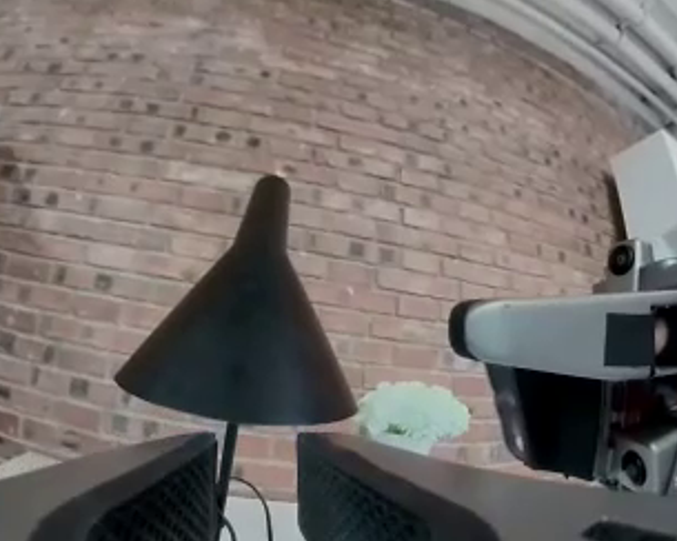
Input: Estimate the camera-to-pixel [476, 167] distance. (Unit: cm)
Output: Approximately 101.2cm.
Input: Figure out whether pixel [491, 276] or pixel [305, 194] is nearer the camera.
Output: Pixel [305, 194], it seems.
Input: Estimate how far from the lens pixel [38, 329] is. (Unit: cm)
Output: 52.1cm, roughly.
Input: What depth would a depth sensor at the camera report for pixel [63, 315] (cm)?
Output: Close to 54.8cm.
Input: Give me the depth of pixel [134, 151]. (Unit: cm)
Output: I'd say 67.5cm.
